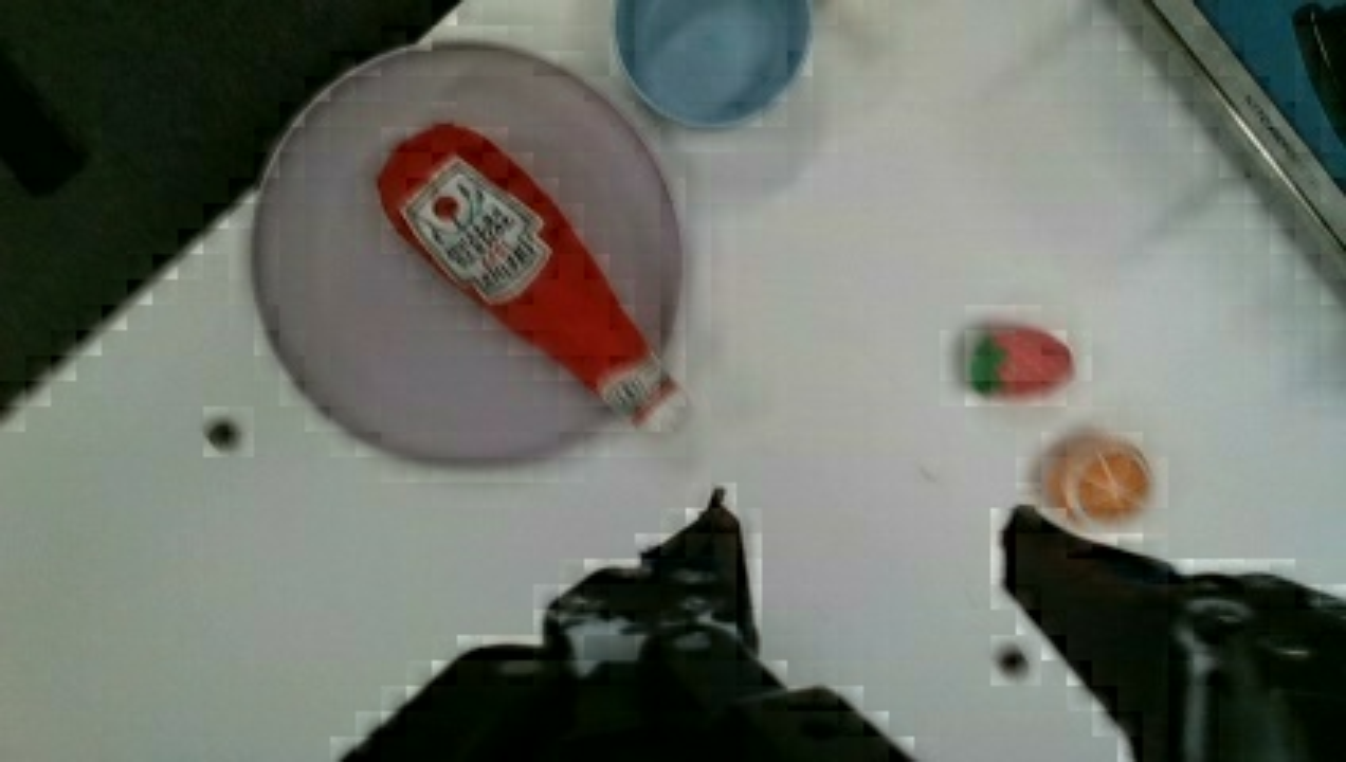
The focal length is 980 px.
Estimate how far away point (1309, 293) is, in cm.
60.8
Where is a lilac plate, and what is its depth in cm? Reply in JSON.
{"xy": [334, 334], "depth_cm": 55.5}
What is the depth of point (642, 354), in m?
0.542
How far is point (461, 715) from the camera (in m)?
0.094
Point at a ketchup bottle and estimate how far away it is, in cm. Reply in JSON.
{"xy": [519, 271], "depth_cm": 52.4}
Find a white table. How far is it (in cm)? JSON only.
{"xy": [477, 538], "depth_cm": 57.9}
